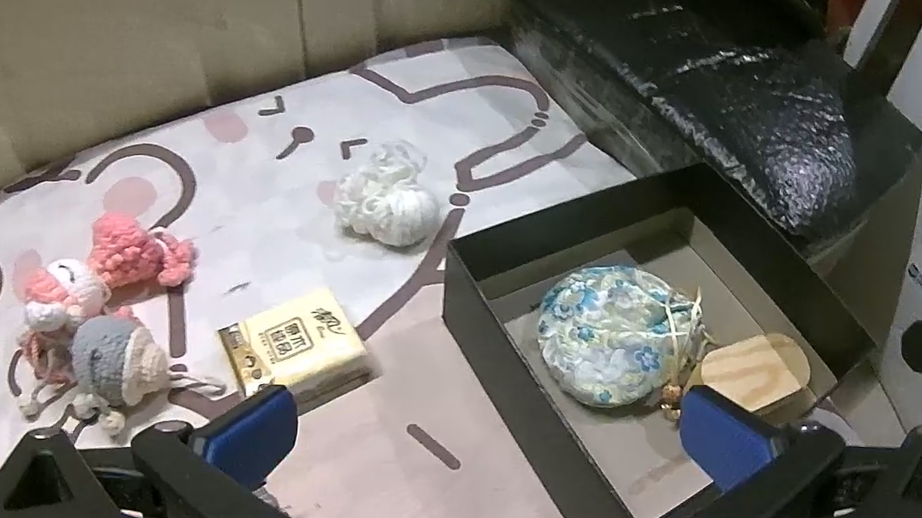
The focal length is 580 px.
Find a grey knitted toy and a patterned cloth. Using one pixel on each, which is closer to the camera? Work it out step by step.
Grey knitted toy: pixel (119, 360), depth ≈ 26.9 cm
Patterned cloth: pixel (612, 346), depth ≈ 31.6 cm
Compare the depths: 26.9 < 31.6
Closer to the camera: grey knitted toy
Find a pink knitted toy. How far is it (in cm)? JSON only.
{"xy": [128, 254], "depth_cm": 31.6}
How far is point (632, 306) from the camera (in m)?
0.330
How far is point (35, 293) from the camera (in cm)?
27.0
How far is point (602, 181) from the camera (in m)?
0.449
